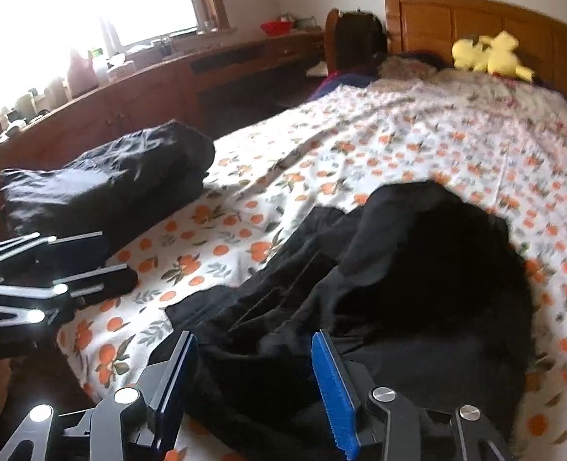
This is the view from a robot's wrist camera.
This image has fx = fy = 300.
Determine whether the spot at pixel (485, 172) is positioned farther from the camera than the spot at pixel (382, 97). Reply YES or NO.
NO.
Need depth of the spot at pixel (218, 88) from the camera.
It's about 129.3 cm away.
Taking the spot at pixel (123, 278) as the closer one, how much farther is the spot at pixel (139, 106)?
85.1 cm farther.
Less than 200 cm from the camera: is that where the spot at pixel (438, 70) is? Reply YES or NO.
YES.
Where along the depth axis is the spot at pixel (205, 102), counting from the camera?
Approximately 125.9 cm.
How distant is the spot at pixel (438, 70) from the spot at pixel (139, 106)?
The distance is about 145.5 cm.
What is the direct line distance between the spot at pixel (382, 97) and the spot at pixel (205, 102)?
The distance is about 76.6 cm.
